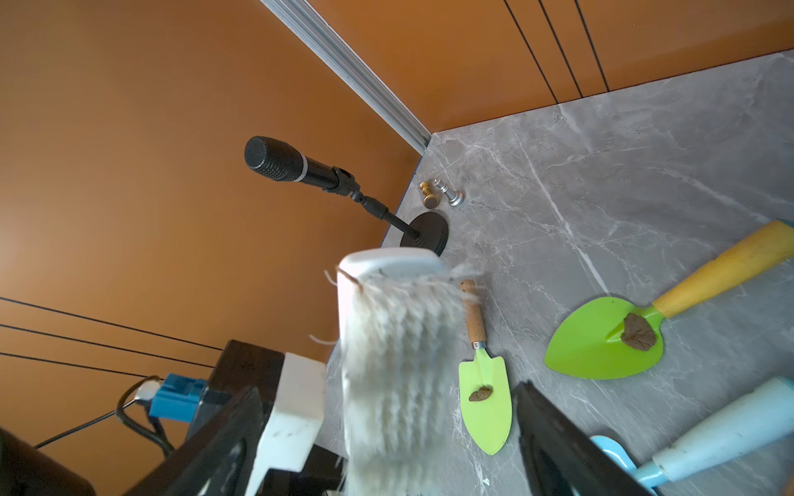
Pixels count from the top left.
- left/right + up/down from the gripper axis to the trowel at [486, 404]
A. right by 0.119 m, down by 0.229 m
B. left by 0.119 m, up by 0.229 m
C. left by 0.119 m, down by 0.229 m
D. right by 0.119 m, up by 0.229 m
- A
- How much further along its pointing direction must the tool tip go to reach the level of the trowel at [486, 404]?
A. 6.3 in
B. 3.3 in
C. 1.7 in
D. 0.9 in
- A
